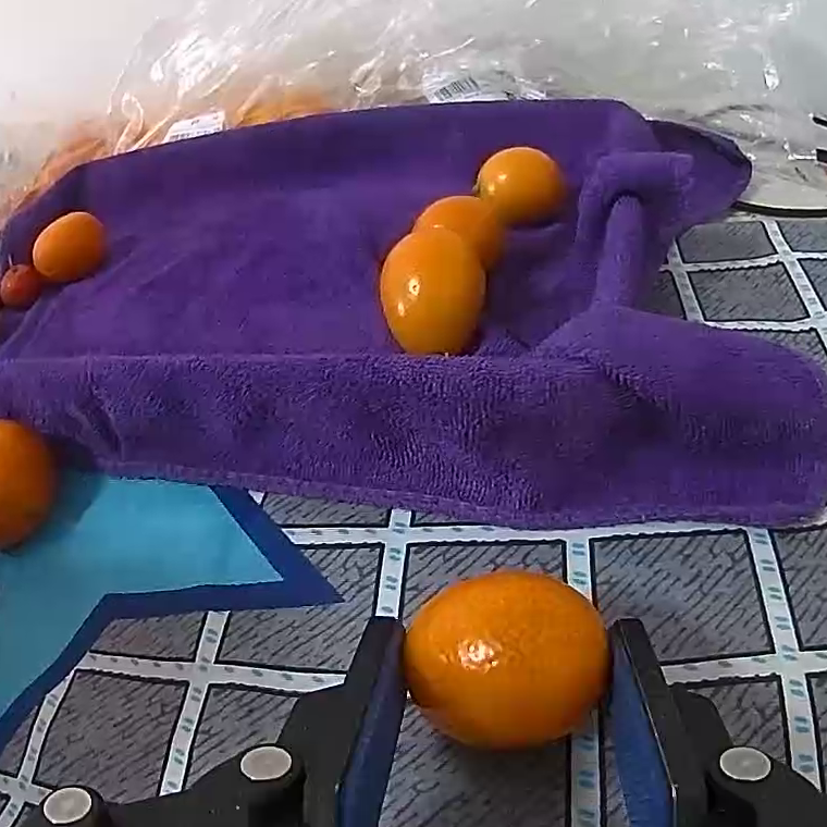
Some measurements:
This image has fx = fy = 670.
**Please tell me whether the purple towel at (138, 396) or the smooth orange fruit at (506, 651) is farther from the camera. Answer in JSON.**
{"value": "purple towel"}

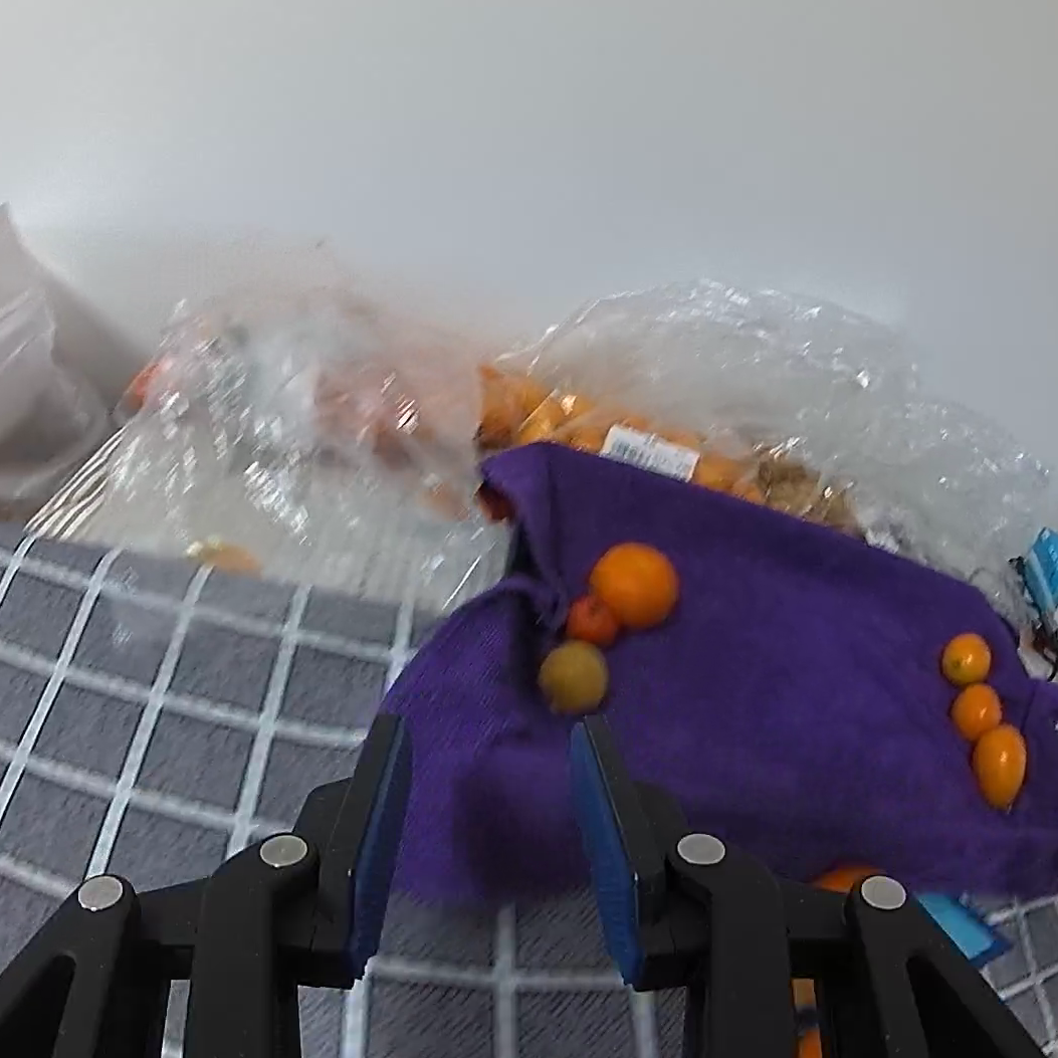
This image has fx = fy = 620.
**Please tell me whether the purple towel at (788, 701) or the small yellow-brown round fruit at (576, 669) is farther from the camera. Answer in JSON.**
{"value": "purple towel"}

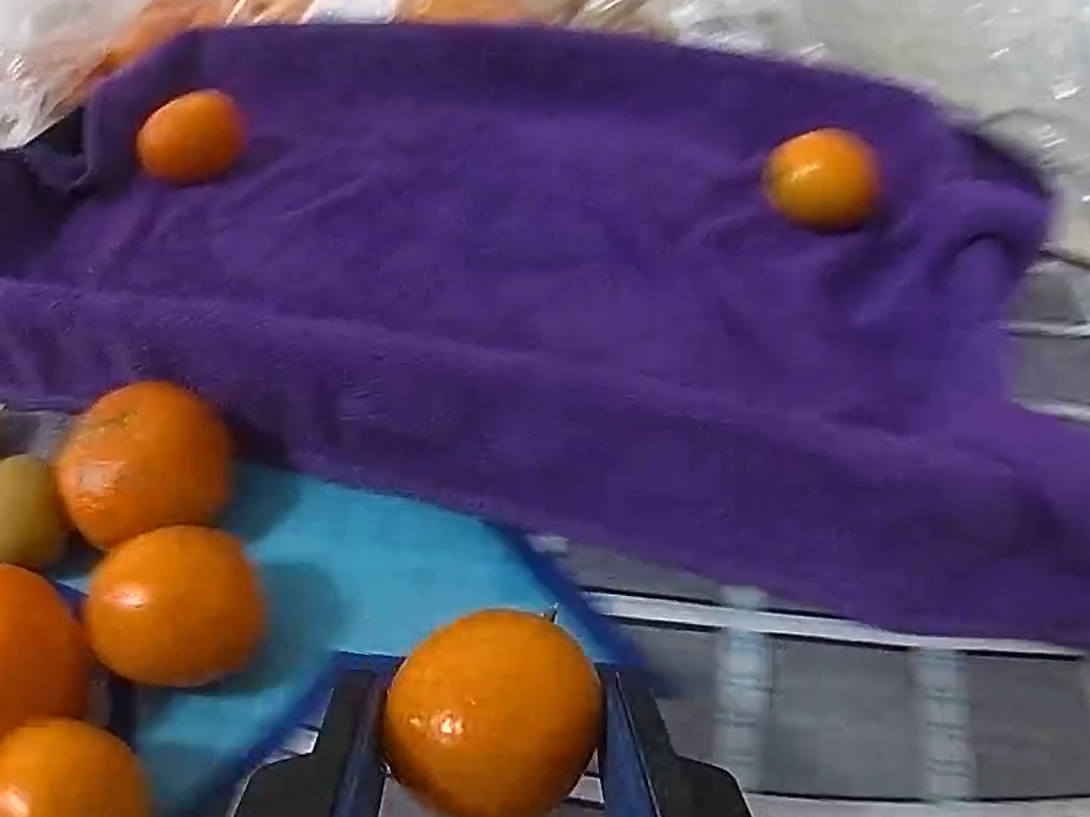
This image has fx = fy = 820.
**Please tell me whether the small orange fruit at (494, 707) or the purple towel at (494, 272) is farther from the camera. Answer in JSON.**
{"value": "purple towel"}

